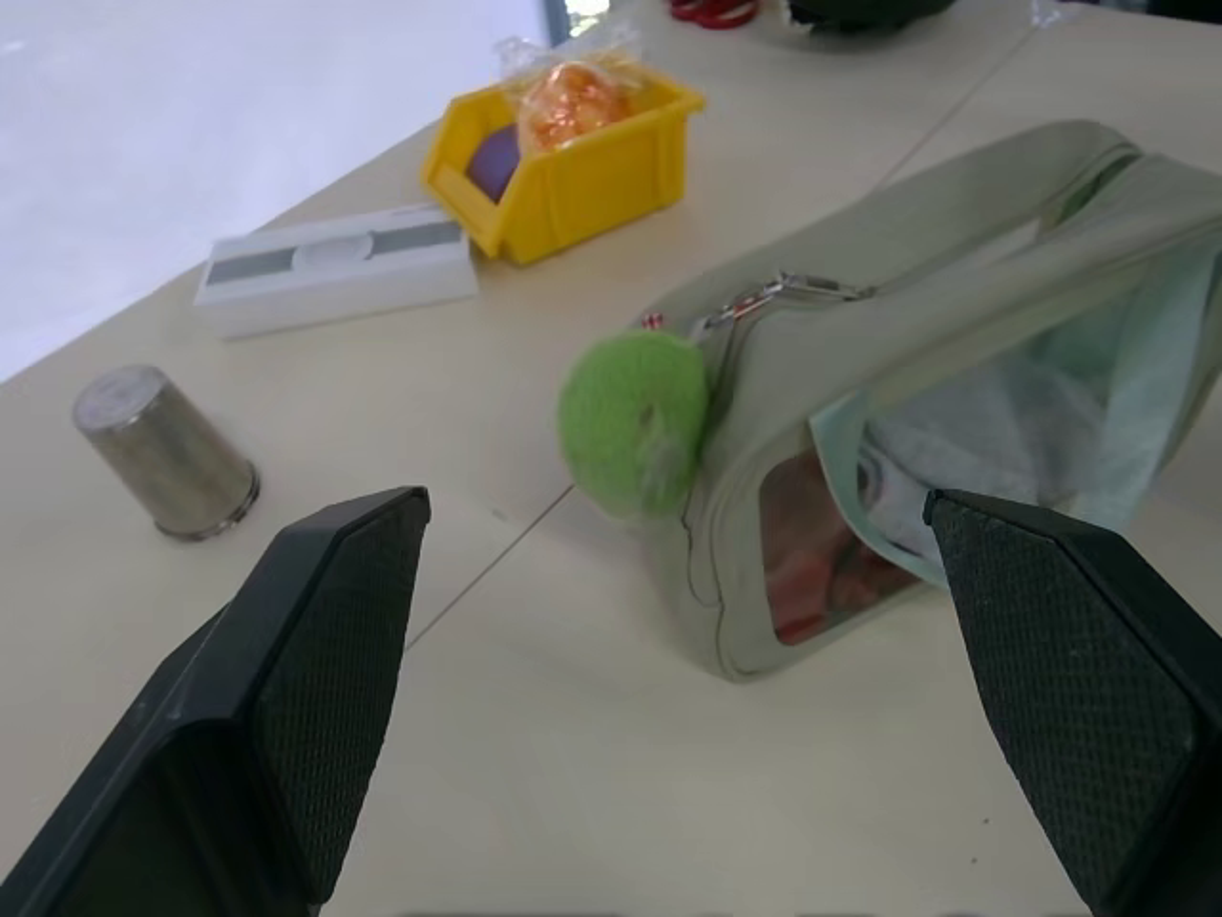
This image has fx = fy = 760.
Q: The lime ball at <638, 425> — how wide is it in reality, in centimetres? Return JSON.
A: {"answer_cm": 4.6}
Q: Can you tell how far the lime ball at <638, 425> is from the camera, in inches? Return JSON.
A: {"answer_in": 8.6}
